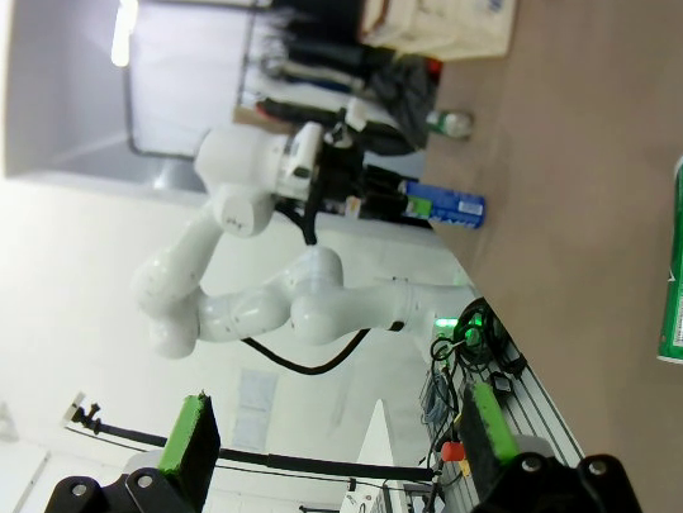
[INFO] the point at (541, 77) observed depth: 0.54 m
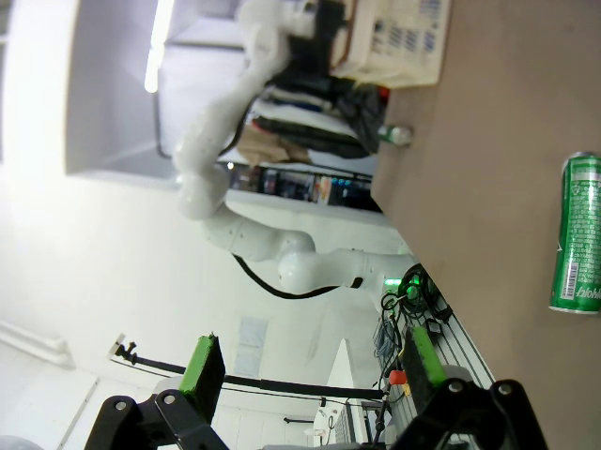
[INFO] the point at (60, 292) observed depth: 1.83 m
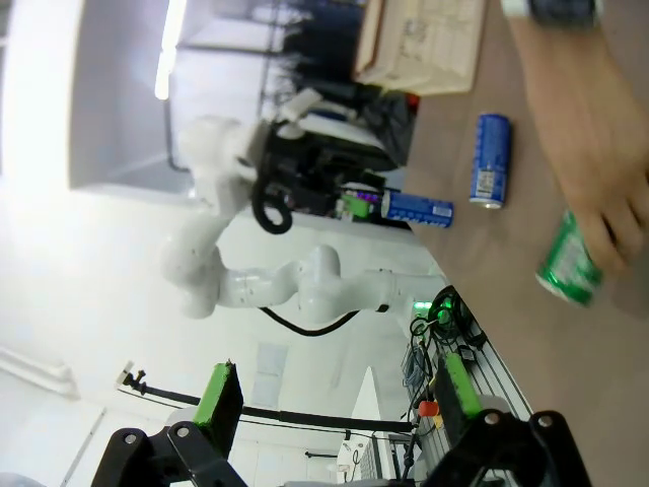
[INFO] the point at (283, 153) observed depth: 0.53 m
